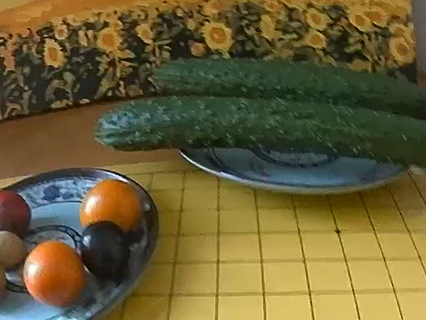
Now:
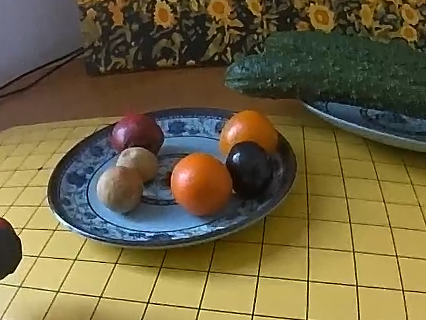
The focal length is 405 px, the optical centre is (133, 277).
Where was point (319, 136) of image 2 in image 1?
[201, 183]
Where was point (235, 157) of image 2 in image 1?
[86, 240]
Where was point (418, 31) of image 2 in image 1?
[326, 36]
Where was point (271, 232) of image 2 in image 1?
[131, 315]
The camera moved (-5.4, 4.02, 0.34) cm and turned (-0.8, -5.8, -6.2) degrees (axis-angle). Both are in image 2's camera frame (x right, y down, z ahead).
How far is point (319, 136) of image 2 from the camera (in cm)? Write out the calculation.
In image 1: (201, 183)
Lens distortion: too large to triangulate
Depth ≈ 25.2 cm
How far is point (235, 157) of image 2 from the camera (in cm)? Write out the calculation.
In image 1: (86, 240)
Lens distortion: too large to triangulate
Depth ≈ 19.8 cm
